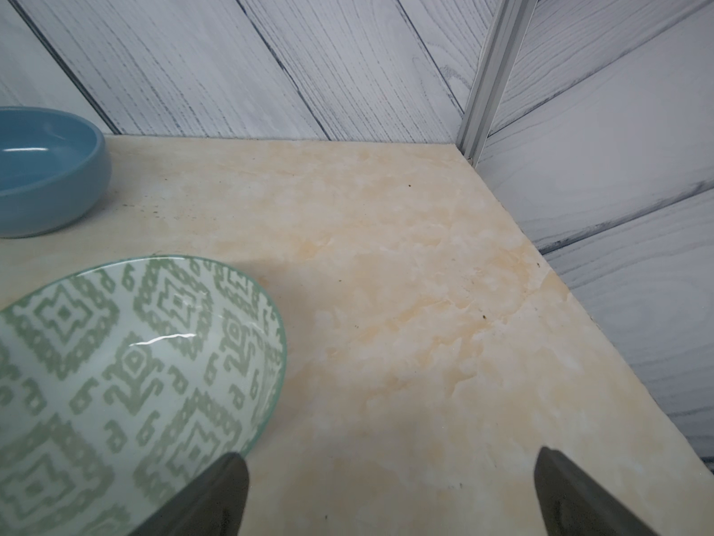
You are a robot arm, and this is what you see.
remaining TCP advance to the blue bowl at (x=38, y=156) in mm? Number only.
191
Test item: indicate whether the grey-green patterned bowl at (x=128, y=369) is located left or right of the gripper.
left
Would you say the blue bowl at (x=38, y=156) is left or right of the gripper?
left
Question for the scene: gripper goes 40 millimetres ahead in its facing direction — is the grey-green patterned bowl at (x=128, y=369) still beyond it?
yes
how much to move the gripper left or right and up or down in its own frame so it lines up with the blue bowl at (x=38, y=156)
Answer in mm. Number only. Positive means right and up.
(-285, 63)
